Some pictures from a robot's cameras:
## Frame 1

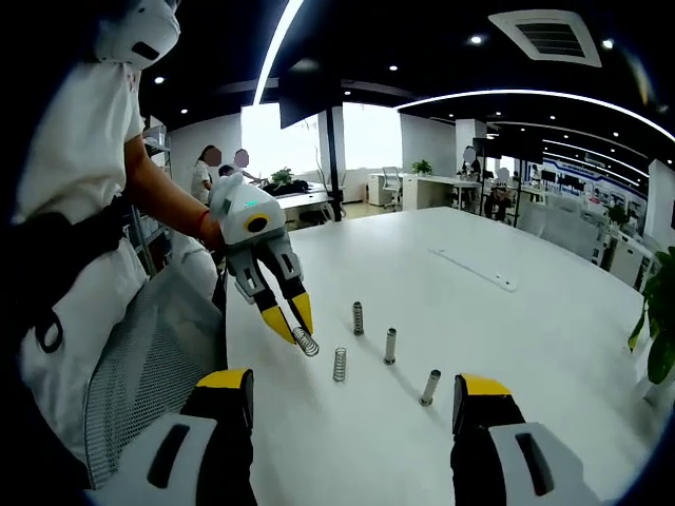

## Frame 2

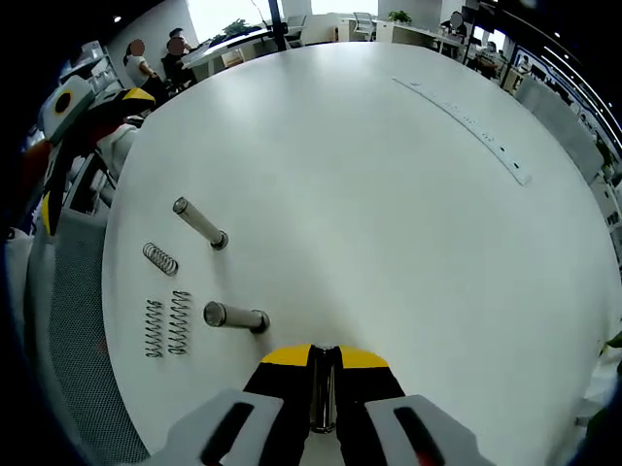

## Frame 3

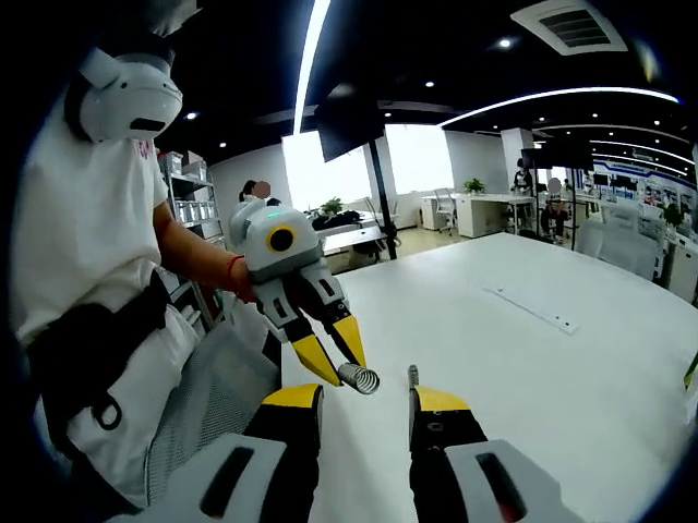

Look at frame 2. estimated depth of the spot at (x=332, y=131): 209mm.
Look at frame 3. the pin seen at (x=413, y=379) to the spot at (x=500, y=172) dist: 6915mm.
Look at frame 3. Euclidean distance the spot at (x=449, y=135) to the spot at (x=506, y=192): 2348mm.
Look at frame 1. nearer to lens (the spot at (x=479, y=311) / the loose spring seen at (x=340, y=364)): The loose spring seen at (x=340, y=364).
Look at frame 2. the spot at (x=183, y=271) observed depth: 156mm.
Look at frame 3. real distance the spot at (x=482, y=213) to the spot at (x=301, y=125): 3767mm.
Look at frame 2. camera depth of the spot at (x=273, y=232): 163mm.
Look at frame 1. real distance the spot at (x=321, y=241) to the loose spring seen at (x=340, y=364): 514mm.
